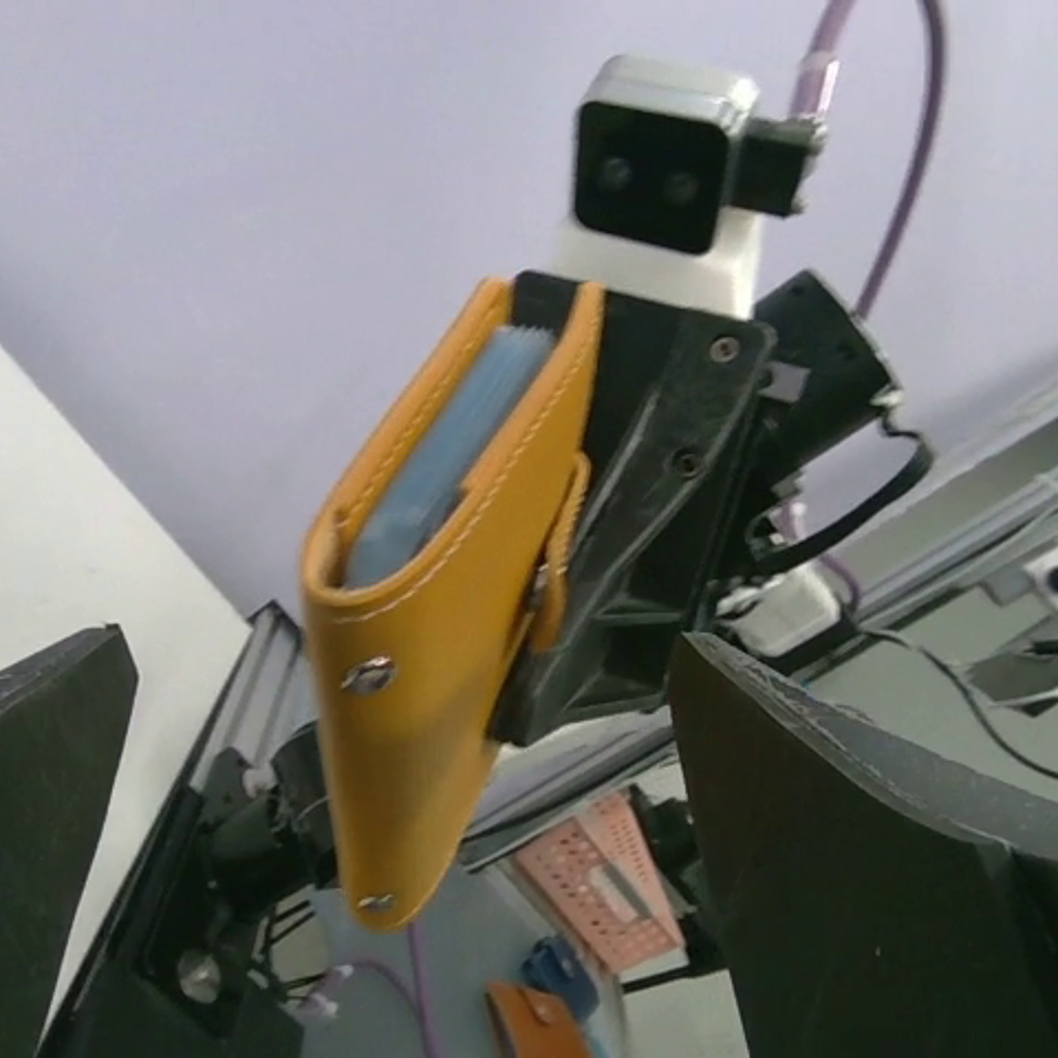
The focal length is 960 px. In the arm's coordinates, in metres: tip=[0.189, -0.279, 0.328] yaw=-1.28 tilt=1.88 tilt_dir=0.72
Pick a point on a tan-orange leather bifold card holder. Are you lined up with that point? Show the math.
Tan-orange leather bifold card holder: at (437, 549)
Where the gripper would land if it went straight down: (403, 645)
Offset right in the picture ~ -0.015 m (measured in the arm's xy plane; from this camera angle, the point appears right of the landing spot)
Offset up in the picture ~ -0.018 m (measured in the arm's xy plane; from this camera angle, the point appears above the landing spot)
Picture right, in the arm's axes = (cos(yaw), sin(yaw)) = (cos(-1.28), sin(-1.28)) = (0.287, -0.958)
Picture up, in the arm's axes = (-sin(yaw), cos(yaw)) = (0.958, 0.287)
Move = offset right * picture right + offset up * picture up = -0.015 * (0.287, -0.958) + (-0.018) * (0.958, 0.287) = (-0.022, 0.009) m
Goal = tip + move = (0.189, -0.279) + (-0.022, 0.009) = (0.167, -0.270) m
Distance to move = sqrt((-0.022)**2 + 0.009**2) = 0.024 m
Lined up (within 0.02 m)? 0.024 >= 0.02, so no
